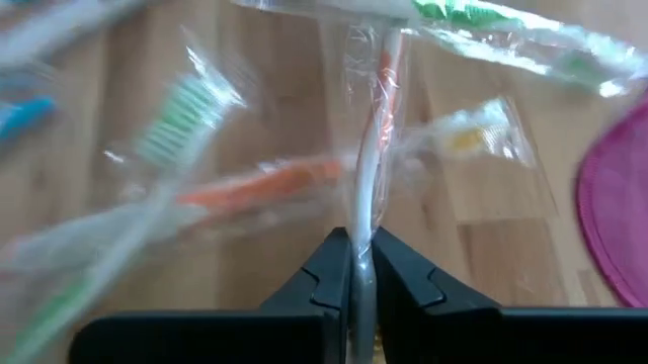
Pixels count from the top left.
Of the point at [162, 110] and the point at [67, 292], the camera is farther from the point at [162, 110].
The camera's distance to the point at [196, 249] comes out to eleven centimetres.
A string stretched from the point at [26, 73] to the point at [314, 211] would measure twelve centimetres.
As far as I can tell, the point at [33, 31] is thirteen centimetres from the camera.
